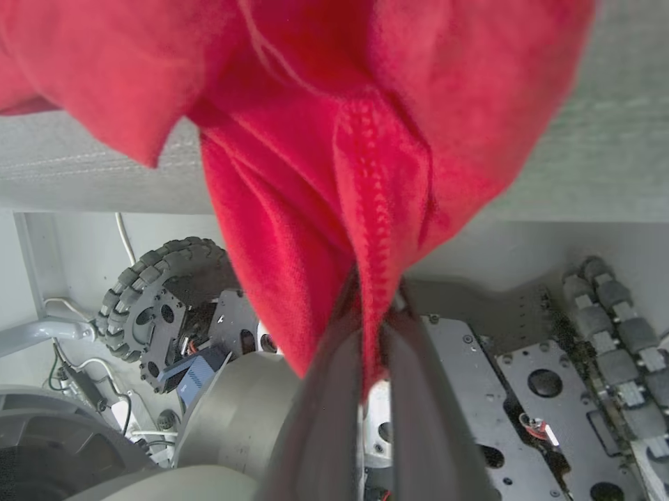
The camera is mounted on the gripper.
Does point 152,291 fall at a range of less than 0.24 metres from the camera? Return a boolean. false
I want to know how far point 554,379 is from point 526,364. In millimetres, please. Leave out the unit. 22
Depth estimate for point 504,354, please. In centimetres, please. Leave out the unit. 24.7
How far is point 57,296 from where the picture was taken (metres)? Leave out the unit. 0.887
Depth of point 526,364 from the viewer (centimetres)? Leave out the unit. 23.7
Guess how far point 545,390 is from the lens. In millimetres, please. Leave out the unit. 235
